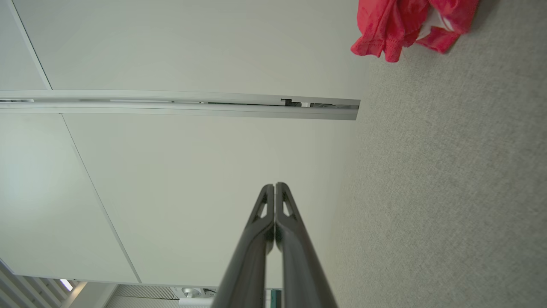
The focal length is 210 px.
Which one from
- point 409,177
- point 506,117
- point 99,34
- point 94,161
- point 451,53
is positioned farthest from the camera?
point 94,161

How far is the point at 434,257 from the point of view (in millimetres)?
172

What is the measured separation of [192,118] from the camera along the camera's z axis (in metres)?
0.502

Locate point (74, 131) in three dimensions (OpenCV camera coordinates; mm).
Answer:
(-519, -59, 540)

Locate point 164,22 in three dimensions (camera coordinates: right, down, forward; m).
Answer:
(-0.221, -0.270, 0.425)

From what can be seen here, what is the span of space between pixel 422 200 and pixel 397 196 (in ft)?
0.134

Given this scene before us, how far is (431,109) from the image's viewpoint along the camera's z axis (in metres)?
0.185

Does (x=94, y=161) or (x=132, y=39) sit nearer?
(x=132, y=39)

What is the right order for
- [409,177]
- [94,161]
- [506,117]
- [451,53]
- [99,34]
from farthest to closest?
[94,161] > [99,34] > [409,177] > [451,53] > [506,117]

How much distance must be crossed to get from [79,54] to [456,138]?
0.664m

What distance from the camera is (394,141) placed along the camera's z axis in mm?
245

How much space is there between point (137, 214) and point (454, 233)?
767 millimetres

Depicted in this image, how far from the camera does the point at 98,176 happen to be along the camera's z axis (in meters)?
0.601

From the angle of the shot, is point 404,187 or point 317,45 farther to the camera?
point 317,45

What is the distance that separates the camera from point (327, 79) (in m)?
0.498

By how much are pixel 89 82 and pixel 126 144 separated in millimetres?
162

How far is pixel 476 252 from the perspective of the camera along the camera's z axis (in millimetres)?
135

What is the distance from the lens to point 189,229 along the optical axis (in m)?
0.688

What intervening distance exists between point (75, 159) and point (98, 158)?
87mm

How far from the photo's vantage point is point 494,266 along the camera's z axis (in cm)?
12.2

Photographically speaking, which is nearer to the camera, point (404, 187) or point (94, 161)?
point (404, 187)

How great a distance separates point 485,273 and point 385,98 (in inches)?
8.02

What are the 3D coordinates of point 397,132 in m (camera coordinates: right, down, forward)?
(0.144, -0.024, 0.239)
